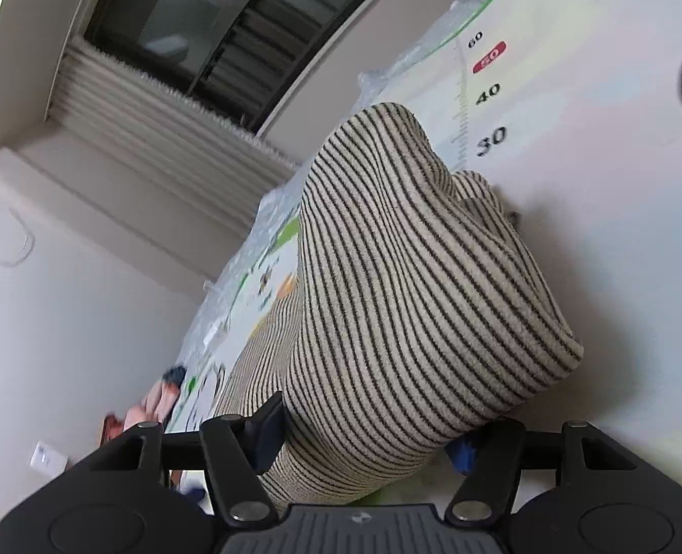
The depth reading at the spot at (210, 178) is 225 cm.
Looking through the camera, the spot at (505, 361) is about 8 cm away.
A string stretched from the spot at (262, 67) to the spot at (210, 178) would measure 77 cm.
